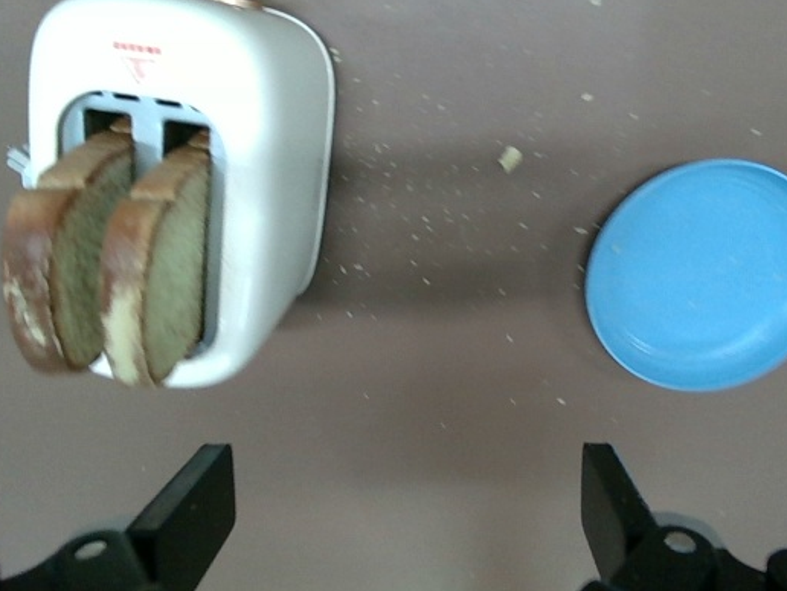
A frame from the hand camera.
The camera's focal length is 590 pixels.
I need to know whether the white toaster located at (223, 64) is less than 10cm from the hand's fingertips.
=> no
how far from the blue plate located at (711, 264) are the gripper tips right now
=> approx 39.9cm
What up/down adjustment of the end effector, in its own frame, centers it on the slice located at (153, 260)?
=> Shift 4.2cm up.
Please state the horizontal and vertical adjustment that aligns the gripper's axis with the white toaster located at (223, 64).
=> You'd move 10.1cm left and 13.4cm up.
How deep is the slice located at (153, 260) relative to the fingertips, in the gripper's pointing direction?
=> The slice located at (153, 260): 9.7cm.
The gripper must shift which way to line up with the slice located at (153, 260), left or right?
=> Left for the slice located at (153, 260).
